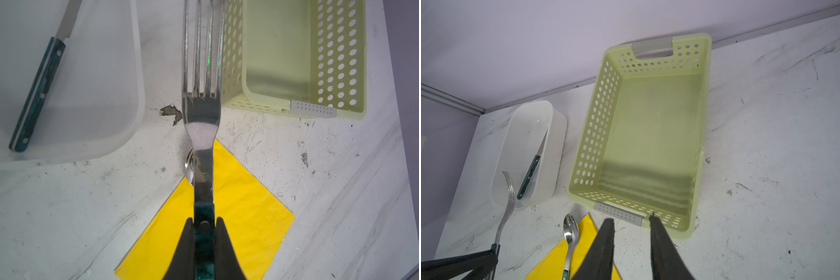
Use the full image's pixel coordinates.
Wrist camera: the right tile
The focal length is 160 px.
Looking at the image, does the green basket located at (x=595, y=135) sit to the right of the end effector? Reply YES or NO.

NO

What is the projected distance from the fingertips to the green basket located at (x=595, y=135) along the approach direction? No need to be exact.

That'd be 23 centimetres.

